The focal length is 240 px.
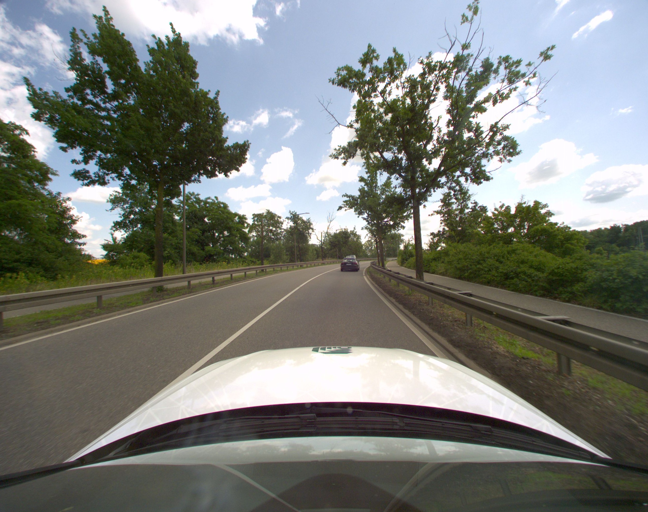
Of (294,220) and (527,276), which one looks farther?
(294,220)

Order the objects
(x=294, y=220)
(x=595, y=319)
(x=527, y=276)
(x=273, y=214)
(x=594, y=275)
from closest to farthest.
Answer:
(x=595, y=319)
(x=594, y=275)
(x=527, y=276)
(x=294, y=220)
(x=273, y=214)

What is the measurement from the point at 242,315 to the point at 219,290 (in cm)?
523

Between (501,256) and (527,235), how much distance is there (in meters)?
3.32

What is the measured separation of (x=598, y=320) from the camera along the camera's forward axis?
487cm

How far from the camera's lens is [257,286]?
12367 mm

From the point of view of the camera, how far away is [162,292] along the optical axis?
9687 mm

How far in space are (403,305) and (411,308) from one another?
20.6 inches

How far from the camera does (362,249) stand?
78.4 meters

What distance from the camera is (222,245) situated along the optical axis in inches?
1427

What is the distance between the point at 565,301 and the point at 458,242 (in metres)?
13.1

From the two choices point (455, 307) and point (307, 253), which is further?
point (307, 253)

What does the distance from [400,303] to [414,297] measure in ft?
2.59

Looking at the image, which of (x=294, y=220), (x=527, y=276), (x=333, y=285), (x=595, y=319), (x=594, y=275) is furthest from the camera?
(x=294, y=220)

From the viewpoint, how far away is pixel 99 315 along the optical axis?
6197 millimetres

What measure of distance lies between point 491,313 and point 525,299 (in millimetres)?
4782

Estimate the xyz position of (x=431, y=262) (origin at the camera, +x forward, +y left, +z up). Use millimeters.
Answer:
(17434, -7409, -532)

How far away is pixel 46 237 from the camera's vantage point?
59.0 ft

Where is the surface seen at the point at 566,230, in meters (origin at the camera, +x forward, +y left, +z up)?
(12.21, -12.01, 1.21)

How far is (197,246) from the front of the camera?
34.5m

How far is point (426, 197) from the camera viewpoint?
10.2 meters

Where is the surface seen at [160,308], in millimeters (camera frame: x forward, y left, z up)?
(7239, 5025, -1581)
